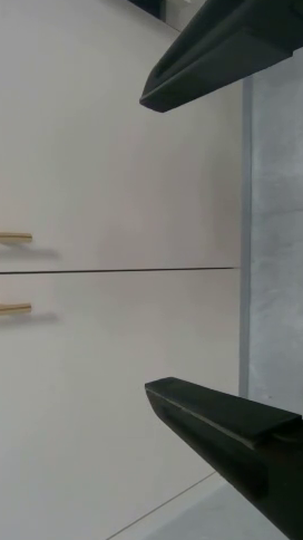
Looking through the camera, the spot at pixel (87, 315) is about 49 centimeters away.
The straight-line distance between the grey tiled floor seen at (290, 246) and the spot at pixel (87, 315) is 48 centimeters.
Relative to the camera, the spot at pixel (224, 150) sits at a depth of 68 centimeters.
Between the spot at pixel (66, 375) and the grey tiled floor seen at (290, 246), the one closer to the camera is the spot at pixel (66, 375).
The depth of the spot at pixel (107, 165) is 51 centimeters.
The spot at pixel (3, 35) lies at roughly 41 centimeters from the camera.
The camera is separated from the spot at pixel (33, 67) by 43 centimeters.
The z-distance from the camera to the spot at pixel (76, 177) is 48 centimeters.
